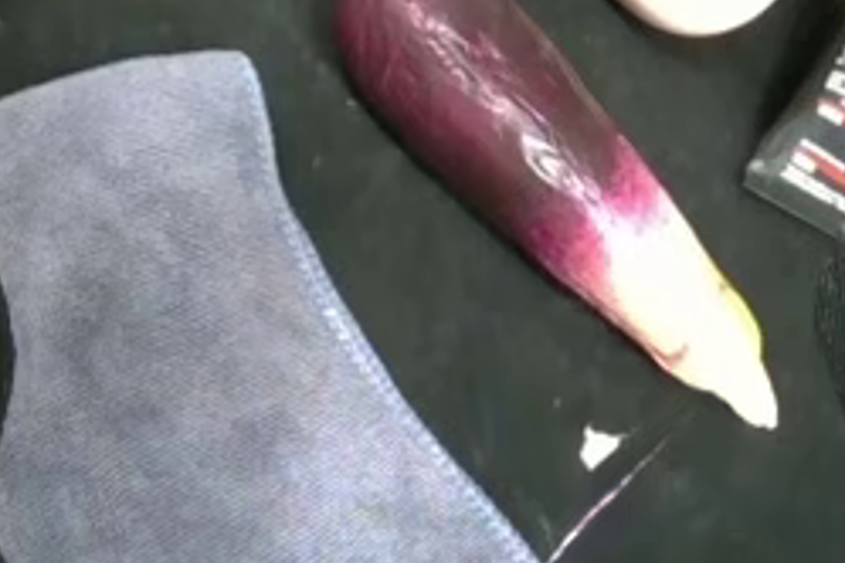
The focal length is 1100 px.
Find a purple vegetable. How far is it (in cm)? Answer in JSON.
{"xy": [463, 76], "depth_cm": 28.4}
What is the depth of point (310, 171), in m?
0.297
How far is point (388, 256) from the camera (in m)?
0.296
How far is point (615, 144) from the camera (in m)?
0.294
